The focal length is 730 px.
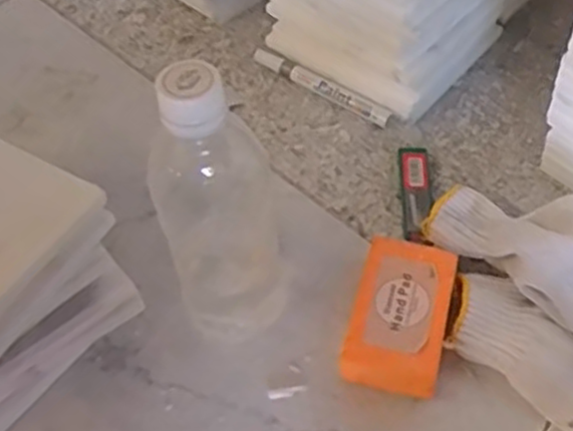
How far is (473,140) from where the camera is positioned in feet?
1.960

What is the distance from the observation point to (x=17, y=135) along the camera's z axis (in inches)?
24.55

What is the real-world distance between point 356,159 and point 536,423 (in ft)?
0.812

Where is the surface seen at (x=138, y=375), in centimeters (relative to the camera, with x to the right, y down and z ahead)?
(-9.2, 9.9, 48.3)

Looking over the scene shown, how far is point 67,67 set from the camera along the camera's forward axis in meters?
0.671

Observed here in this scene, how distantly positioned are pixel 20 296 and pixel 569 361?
0.321 metres

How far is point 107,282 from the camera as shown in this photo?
461 mm

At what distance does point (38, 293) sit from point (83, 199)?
0.184 ft

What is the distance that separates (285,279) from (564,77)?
24.2 cm

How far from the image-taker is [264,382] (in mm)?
471

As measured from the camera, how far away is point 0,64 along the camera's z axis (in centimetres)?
68.5

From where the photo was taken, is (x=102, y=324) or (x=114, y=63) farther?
(x=114, y=63)

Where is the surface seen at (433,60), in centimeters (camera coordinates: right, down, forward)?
(12.3, -13.0, 59.0)

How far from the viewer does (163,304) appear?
0.511m

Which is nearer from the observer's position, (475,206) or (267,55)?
(475,206)

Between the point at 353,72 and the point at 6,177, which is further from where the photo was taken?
the point at 353,72

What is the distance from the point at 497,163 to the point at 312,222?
6.39 inches

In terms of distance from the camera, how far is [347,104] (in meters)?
0.619

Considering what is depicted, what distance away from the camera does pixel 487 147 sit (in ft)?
1.939

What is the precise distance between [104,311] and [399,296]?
0.601 ft

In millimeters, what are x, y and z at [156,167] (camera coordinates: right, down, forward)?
(-65, -25, 379)

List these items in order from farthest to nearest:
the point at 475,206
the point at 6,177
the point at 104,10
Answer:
the point at 104,10 → the point at 475,206 → the point at 6,177

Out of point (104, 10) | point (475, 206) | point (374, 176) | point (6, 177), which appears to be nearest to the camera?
point (6, 177)
